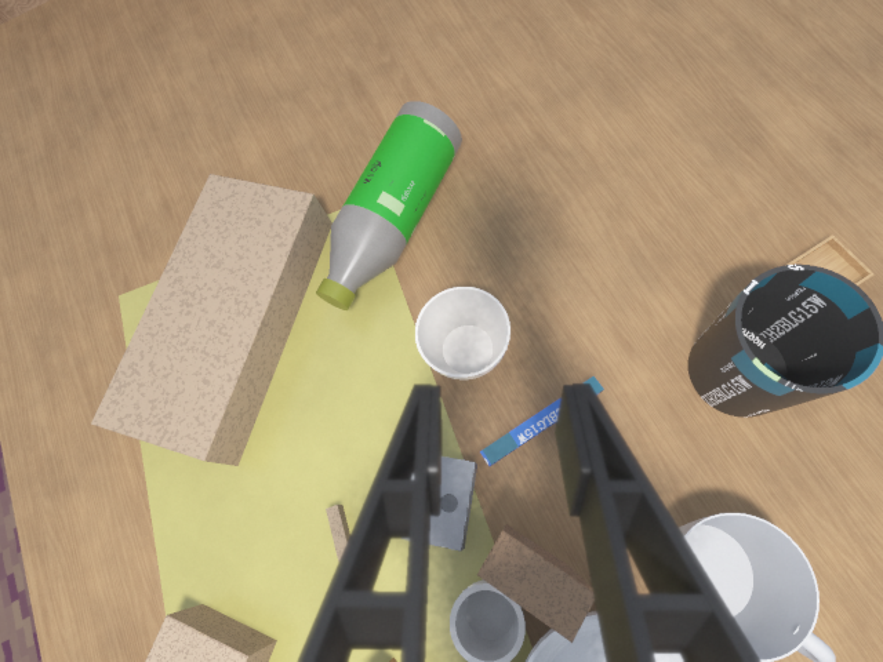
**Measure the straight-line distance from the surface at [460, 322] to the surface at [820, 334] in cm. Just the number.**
25.5

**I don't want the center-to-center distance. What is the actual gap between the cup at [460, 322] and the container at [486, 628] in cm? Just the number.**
13.6

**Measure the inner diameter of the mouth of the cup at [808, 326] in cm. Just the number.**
7.3

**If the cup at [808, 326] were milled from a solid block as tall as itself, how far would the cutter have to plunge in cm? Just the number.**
10.1

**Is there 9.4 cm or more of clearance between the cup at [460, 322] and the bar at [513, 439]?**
No

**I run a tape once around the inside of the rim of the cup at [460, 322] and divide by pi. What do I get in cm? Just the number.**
6.7

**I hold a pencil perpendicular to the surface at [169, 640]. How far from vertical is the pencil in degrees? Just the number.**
0

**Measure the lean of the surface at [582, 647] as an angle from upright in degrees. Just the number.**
90

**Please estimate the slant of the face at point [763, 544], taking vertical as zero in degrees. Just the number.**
7

